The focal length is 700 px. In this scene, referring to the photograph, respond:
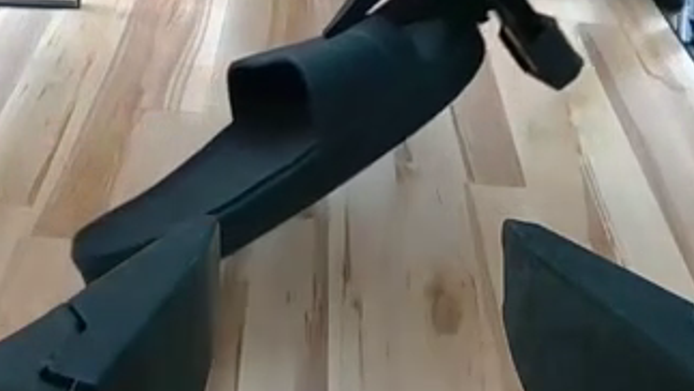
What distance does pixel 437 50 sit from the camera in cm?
34.7

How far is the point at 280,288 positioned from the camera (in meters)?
0.398

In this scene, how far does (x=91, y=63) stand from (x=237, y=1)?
0.148 meters

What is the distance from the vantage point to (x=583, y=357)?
0.276 ft

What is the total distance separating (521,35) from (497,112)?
0.625ft

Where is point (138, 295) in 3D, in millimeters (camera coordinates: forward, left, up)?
(77, 23, -11)

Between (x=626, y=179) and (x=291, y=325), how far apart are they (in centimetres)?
27.0

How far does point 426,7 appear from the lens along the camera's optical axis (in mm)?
348

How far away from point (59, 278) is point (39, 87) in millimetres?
174

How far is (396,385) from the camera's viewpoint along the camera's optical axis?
1.206ft

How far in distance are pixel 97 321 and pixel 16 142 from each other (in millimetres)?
424

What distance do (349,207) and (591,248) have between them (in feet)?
0.509

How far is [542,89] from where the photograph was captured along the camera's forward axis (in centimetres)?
56.6

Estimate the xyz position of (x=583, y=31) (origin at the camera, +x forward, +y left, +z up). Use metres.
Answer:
(0.636, -0.215, 0.151)

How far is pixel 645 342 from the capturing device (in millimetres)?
72

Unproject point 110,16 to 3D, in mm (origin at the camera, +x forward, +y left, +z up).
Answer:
(557, 197, 149)

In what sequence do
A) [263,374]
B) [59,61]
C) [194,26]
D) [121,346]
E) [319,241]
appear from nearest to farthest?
[121,346] → [263,374] → [319,241] → [59,61] → [194,26]

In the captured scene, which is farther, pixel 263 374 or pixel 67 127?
pixel 67 127

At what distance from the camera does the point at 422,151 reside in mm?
494

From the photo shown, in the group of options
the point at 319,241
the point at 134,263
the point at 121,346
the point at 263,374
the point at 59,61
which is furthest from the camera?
the point at 59,61

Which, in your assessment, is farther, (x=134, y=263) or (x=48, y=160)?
(x=48, y=160)

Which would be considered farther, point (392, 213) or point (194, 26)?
point (194, 26)

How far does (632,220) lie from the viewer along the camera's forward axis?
0.474 metres
